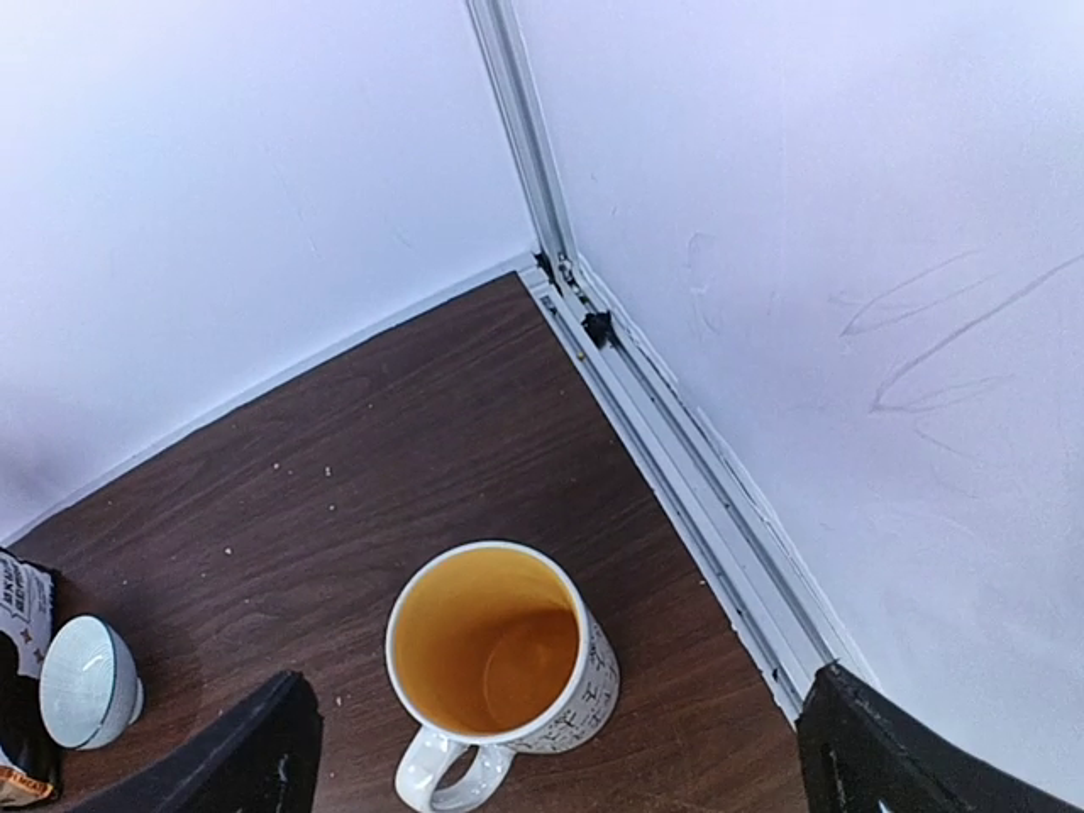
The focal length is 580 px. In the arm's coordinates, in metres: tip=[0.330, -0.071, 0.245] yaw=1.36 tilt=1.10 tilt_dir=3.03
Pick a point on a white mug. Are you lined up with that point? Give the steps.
White mug: pixel (502, 664)
Going straight down, the gripper lands at: (647, 764)
Offset right in the image ≈ -0.080 m
Offset up in the image ≈ 0.064 m
Image right, in the arm's axes = (cos(yaw), sin(yaw)) = (cos(1.36), sin(1.36)) = (0.209, 0.978)
Image up, in the arm's axes = (-sin(yaw), cos(yaw)) = (-0.978, 0.209)
Move = offset right · image right + offset up · image up = -0.080 · (0.209, 0.978) + 0.064 · (-0.978, 0.209) = (-0.079, -0.065) m
Goal = tip + move = (0.330, -0.071) + (-0.079, -0.065) = (0.251, -0.136) m
Distance to move = √((-0.079)² + (-0.065)²) = 0.102 m
Lined up (within 0.02 m)? 0.102 ≥ 0.02, so no
